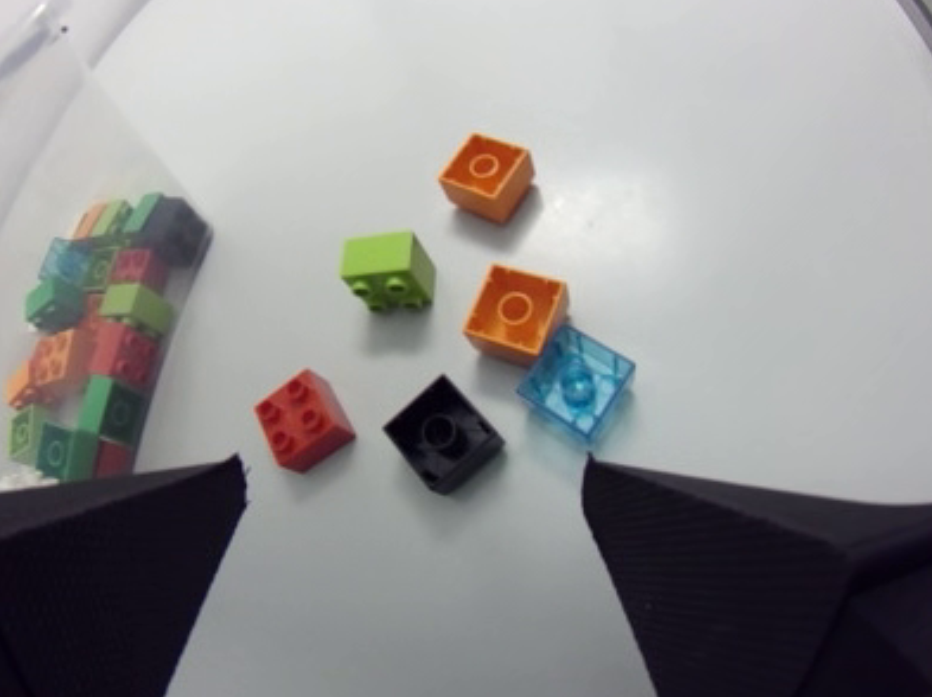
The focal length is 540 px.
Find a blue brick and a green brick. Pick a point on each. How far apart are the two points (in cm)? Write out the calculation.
Blue brick: pixel (572, 385), depth ~ 18.4 cm
Green brick: pixel (382, 264), depth ~ 22.0 cm
Offset across the image ~ 8.3 cm
Depth offset = 22.0 - 18.4 = 3.6 cm
Distance = sqrt(offset across the image**2 + depth offset**2) = sqrt(8.3**2 + 3.6**2) = 9.0 cm
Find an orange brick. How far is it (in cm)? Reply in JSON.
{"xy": [489, 171], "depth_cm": 23.3}
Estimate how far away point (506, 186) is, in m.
0.227
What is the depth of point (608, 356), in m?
0.182
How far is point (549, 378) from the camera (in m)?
0.191
